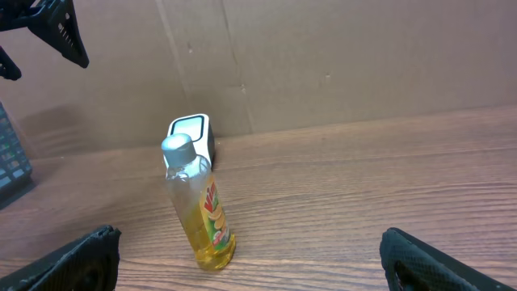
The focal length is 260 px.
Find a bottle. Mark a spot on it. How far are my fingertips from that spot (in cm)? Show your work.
Where the fingertips would meet: pixel (255, 240), depth: about 9.5 cm
Bottle: pixel (191, 183), depth: about 26.2 cm
Ahead = object depth - fingertip depth = 26.2 - 9.5 = 16.7 cm
Right of the fingertips: about -6.5 cm
Down from the fingertips: about 0.4 cm
Straight-line distance = sqrt(ahead^2 + right^2 + down^2) = sqrt(16.7^2 + (-6.5)^2 + 0.4^2) = 17.9 cm
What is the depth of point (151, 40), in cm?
59.6
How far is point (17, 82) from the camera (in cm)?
72.3
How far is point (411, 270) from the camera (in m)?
0.08
